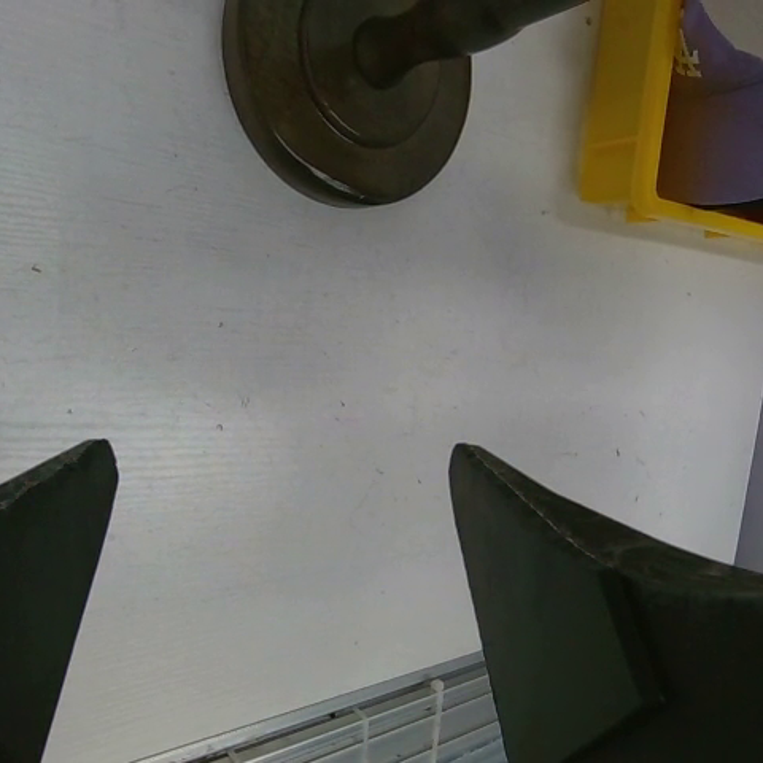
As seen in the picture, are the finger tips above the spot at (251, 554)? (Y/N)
Y.
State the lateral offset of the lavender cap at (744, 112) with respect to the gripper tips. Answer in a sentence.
The lateral shift required before the jaws line up with the lavender cap at (744, 112) is 11.3 inches to the right.
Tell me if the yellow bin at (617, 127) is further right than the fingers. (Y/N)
Y
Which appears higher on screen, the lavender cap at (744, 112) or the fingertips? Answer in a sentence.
The lavender cap at (744, 112) is higher in the photo.
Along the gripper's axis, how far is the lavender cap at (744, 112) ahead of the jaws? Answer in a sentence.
For the fingertips to be even with the lavender cap at (744, 112), the arm must advance 12.1 inches.
